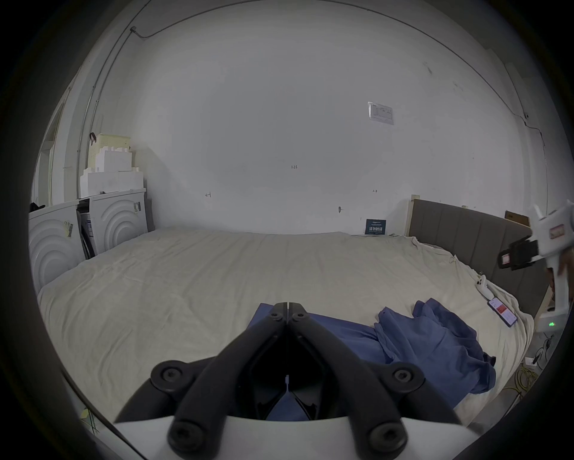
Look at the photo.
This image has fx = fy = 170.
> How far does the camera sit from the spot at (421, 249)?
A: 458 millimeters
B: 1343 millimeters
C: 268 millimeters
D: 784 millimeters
D
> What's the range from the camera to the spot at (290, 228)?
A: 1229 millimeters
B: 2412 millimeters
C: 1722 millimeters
A
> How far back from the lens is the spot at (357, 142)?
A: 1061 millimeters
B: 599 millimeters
A
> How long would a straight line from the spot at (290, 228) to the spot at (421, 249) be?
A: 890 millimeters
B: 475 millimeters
A
